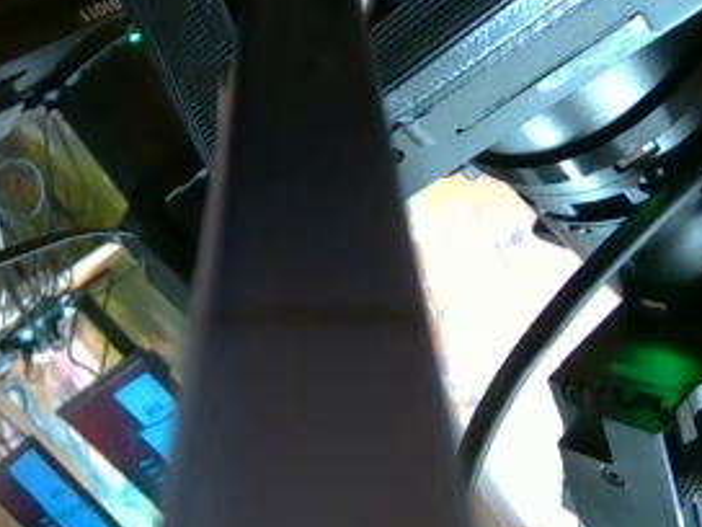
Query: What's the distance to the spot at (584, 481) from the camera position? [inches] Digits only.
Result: 8.7
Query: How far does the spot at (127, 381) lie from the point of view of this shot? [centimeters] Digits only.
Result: 160.2
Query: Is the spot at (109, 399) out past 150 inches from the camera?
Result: Nope.
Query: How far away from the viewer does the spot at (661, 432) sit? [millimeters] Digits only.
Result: 190
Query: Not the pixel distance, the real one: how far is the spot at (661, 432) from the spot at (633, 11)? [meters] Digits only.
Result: 0.132
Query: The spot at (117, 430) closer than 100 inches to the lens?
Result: Yep.
